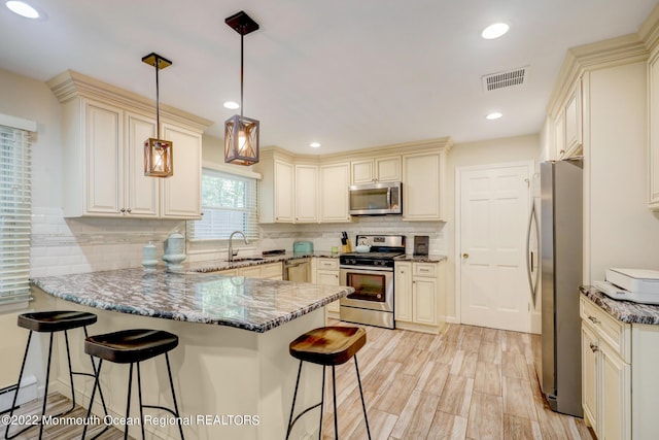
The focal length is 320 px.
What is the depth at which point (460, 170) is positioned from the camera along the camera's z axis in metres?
4.29

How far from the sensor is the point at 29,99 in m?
2.43

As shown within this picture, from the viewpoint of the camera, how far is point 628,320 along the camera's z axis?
4.73 ft

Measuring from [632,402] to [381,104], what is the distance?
2622 mm

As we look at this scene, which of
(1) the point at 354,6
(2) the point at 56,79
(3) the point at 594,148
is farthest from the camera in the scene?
(2) the point at 56,79

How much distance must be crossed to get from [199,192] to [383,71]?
2189 mm

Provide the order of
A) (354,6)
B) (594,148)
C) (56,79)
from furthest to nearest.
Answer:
(56,79), (594,148), (354,6)

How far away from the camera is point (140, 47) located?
2.04 metres

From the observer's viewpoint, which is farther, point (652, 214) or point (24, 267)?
point (24, 267)

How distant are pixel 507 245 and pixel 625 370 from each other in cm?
270

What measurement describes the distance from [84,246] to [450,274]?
413 cm

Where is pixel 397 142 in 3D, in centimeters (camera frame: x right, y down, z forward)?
(93, -105, 429)

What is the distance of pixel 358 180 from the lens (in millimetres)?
4691

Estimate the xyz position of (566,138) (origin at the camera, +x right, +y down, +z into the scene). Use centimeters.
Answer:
(188, -64, 249)

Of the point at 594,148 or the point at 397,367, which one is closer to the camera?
the point at 594,148

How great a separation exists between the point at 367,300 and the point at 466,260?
1.45m

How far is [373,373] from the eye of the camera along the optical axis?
2838 mm

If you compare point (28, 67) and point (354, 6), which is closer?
point (354, 6)

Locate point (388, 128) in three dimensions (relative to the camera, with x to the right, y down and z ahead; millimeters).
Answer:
(687, -1064, 3662)

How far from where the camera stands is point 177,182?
10.3 ft

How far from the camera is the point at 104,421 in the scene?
208 centimetres

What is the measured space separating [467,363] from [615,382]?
162cm

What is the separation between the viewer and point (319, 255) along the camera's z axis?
480 centimetres
